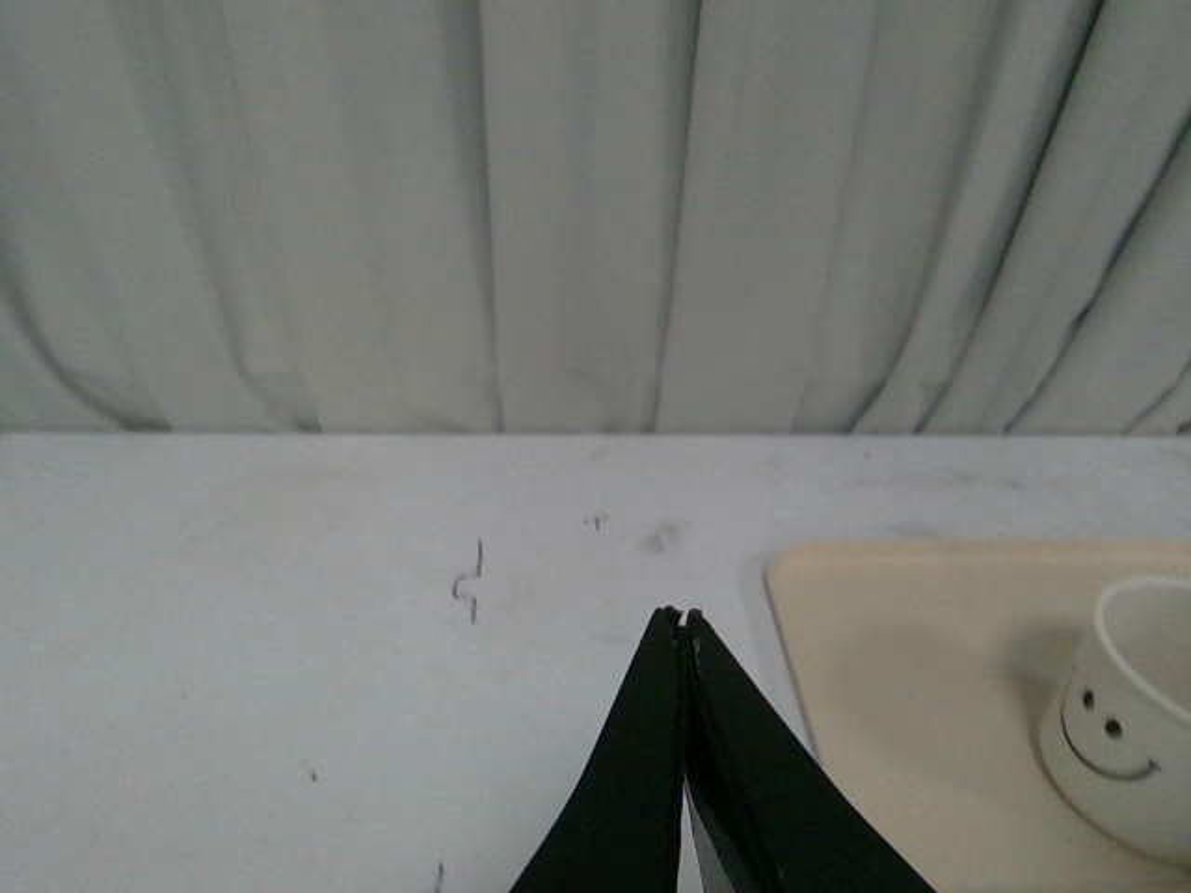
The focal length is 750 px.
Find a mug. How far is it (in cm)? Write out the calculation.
Pixel: (1113, 739)
Opposite edges: (1114, 586), (1114, 836)
Size in pixels = 836 − 586 = 250 px
Real size ≈ 10.6 cm
Depth = focal length × real size / size in pixels = 750 × 10.6 / 250 = 31.8 cm
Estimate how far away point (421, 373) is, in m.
0.543
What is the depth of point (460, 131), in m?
0.434
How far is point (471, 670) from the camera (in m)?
0.398
